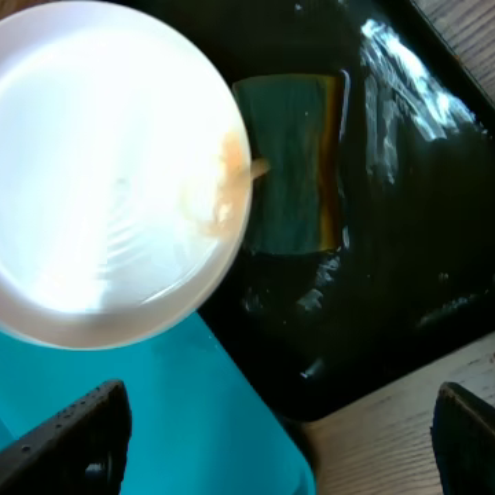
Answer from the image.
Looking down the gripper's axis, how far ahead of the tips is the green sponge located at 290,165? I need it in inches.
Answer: approx. 6.2 in
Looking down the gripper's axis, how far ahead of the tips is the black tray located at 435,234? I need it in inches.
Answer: approx. 5.8 in
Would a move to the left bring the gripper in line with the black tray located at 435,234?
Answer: no
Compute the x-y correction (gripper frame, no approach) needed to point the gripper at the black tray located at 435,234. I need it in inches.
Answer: 3.2 in right, 0.9 in down
